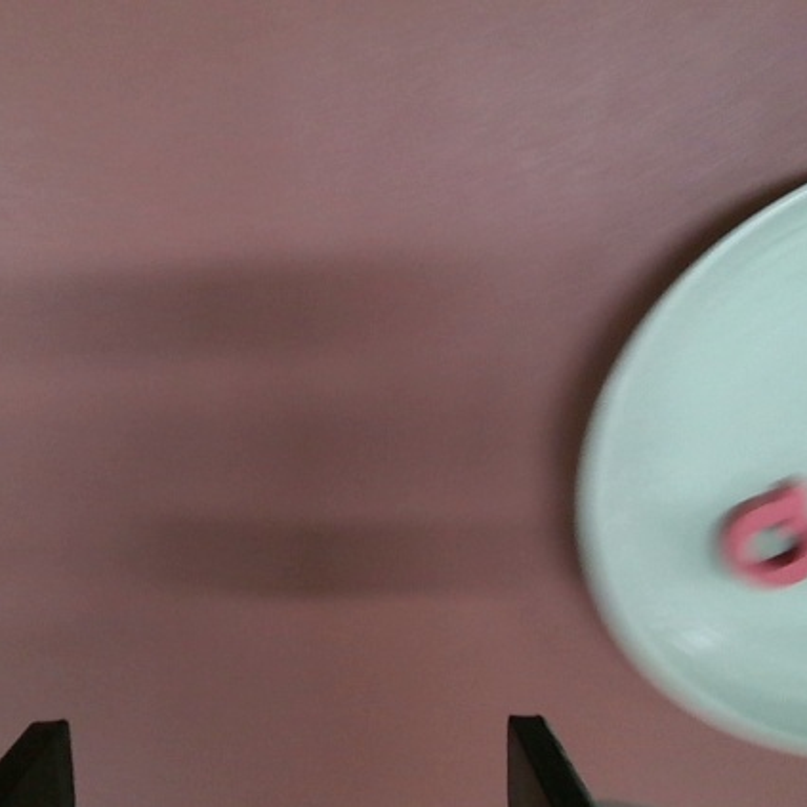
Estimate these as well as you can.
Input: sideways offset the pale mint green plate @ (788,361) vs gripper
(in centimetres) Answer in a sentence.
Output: Relative to the jaws, the side-to-side position of the pale mint green plate @ (788,361) is 15.6 centimetres right.
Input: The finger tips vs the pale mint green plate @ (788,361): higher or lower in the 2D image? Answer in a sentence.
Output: In the 2D image, the finger tips appear lower than the pale mint green plate @ (788,361).
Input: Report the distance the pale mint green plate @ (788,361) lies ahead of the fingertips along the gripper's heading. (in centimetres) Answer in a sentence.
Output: Looking down the gripper's axis, the fingertips are behind the pale mint green plate @ (788,361) by 7.9 centimetres.
